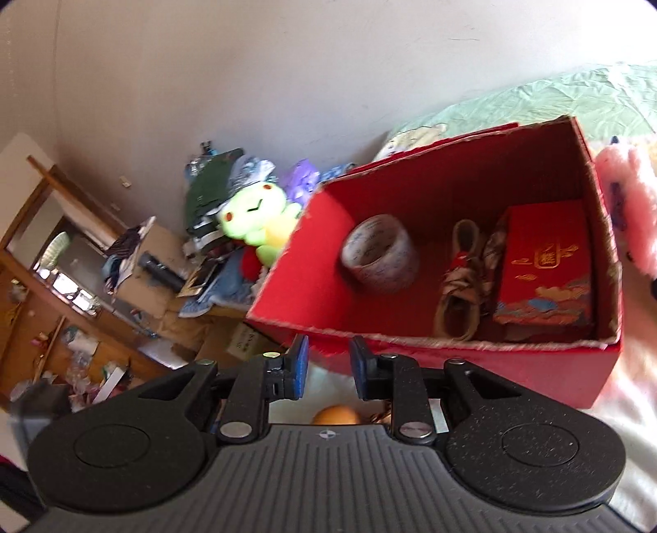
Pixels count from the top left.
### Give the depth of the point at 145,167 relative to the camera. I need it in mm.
1265 mm

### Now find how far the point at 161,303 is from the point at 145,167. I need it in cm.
68.3 cm

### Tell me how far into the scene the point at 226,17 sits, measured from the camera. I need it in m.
0.528 m

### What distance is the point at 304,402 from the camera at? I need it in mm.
348 mm

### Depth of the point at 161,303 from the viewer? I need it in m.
1.158 m

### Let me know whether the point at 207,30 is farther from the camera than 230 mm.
yes

